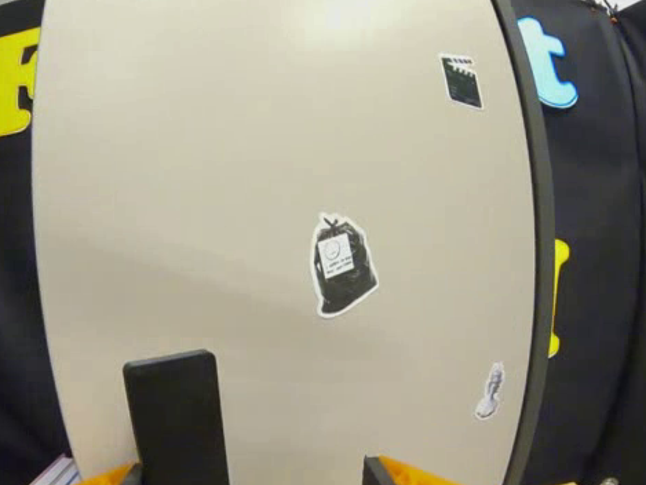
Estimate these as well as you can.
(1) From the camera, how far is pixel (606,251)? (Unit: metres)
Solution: 0.898 m.
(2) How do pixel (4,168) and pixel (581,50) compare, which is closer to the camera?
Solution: Pixel (4,168).
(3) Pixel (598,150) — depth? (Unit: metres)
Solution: 0.889 m.
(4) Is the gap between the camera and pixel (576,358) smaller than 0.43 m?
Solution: No.
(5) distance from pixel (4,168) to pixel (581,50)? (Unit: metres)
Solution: 1.339 m.
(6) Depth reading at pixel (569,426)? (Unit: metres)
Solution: 0.902 m.
